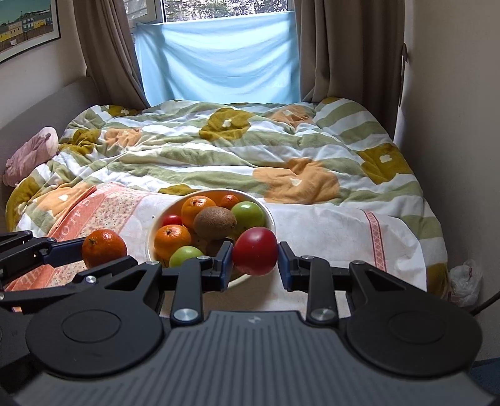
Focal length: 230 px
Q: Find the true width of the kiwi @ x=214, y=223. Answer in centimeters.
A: around 6.1 centimetres
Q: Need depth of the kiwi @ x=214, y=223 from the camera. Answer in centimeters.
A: around 31.0 centimetres
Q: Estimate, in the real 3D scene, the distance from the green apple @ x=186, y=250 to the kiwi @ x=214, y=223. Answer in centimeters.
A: around 5.3 centimetres
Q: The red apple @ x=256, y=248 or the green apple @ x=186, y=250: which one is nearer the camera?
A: the red apple
